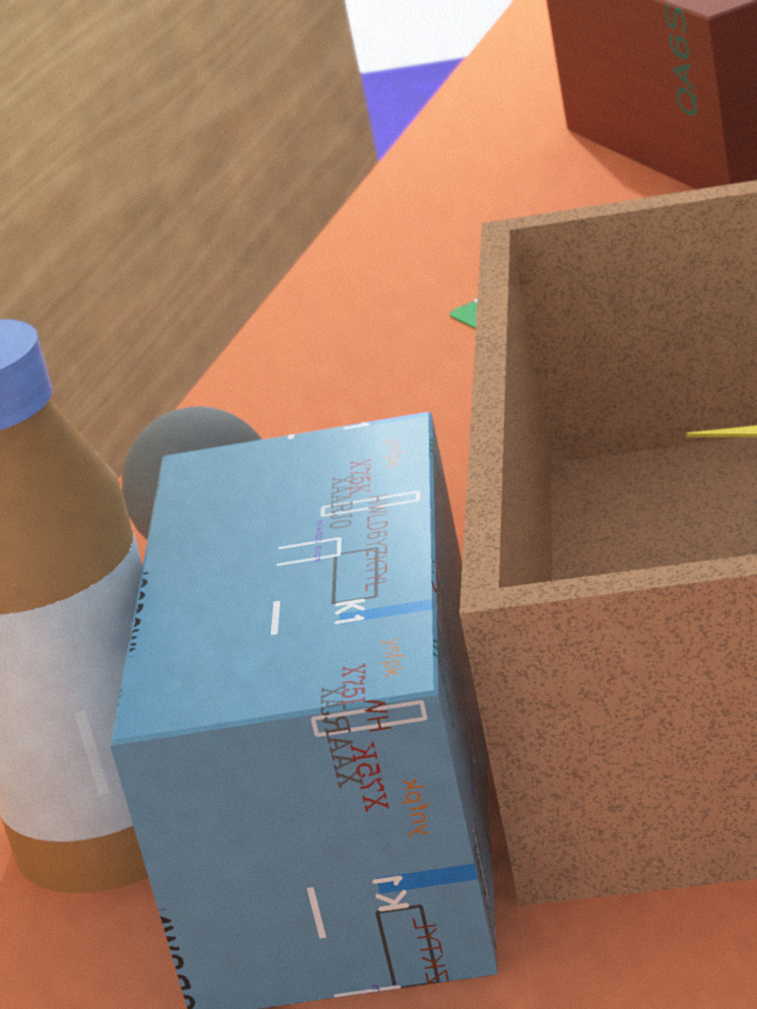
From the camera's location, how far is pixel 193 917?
1.667ft

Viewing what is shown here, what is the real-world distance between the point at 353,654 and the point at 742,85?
0.385 metres

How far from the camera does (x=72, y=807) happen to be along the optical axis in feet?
1.823

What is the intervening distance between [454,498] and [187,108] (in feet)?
2.779

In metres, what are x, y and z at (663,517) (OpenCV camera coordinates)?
(0.076, 0.004, 0.660)

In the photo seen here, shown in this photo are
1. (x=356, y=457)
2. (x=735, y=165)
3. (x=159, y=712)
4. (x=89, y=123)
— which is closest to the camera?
(x=159, y=712)

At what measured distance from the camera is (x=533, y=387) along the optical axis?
67.2 centimetres

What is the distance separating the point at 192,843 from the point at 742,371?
0.251 metres

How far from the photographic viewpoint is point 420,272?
84.0cm

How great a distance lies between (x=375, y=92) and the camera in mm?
3673

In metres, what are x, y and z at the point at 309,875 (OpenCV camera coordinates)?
(-0.014, 0.075, 0.503)

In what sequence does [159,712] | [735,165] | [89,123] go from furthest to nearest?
[89,123] > [735,165] > [159,712]

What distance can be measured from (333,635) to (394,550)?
3.3 centimetres

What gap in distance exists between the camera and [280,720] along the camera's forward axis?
0.484 m

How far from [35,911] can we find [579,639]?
0.493ft

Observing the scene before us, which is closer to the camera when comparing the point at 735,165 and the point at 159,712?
the point at 159,712

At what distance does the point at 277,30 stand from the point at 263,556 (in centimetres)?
112.5

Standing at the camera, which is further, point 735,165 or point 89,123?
point 89,123

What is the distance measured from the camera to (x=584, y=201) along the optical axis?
867 millimetres

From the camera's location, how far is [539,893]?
532 mm

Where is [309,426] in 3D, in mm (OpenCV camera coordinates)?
(-21, -24, 755)

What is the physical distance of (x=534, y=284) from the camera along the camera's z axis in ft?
2.204

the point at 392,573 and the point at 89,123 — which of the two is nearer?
the point at 392,573
